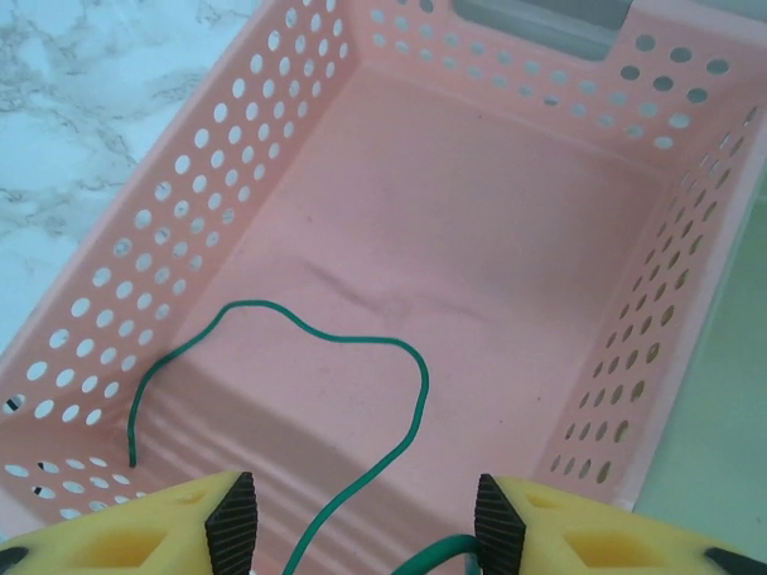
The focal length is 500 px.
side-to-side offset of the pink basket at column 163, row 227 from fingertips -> 9.1 centimeters left
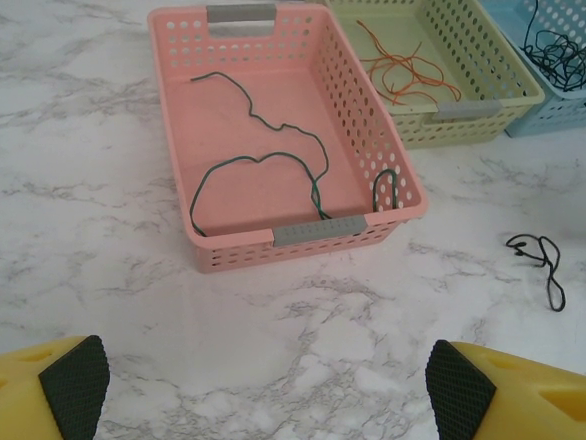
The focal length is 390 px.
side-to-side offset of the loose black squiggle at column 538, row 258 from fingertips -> 29.6 centimeters right
